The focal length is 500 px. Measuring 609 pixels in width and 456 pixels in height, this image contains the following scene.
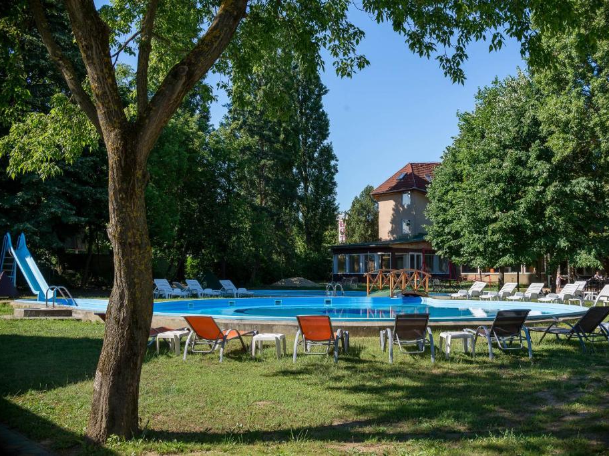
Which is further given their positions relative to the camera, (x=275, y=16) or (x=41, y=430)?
(x=275, y=16)

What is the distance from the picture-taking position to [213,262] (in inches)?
1354

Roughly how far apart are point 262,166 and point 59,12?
19528 mm

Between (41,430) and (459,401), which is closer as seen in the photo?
(41,430)

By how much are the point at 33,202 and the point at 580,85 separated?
81.9 feet

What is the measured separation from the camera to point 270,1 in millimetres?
8707

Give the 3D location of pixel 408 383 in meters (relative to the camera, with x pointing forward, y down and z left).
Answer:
(7.16, 2.26, -1.51)

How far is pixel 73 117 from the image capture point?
26.7ft

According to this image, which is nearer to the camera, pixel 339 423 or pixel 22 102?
pixel 339 423

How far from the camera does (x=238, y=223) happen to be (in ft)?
107

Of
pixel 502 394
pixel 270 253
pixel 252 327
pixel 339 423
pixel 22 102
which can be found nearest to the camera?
pixel 339 423

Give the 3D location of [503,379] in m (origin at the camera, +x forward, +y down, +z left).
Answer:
(7.35, 2.26, -2.97)

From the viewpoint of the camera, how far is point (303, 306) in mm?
20774

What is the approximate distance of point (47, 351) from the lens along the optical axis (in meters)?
9.64

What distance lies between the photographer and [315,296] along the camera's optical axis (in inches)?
971

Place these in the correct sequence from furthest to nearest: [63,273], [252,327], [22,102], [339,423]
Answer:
[63,273]
[252,327]
[22,102]
[339,423]

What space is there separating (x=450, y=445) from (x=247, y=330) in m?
7.17

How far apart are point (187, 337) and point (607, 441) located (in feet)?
23.5

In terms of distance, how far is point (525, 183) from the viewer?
2428 centimetres

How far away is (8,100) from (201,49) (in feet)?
13.5

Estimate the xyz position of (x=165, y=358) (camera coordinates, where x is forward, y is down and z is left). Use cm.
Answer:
(914, 238, 254)

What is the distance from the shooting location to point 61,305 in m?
16.1

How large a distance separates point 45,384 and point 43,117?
4.22 meters
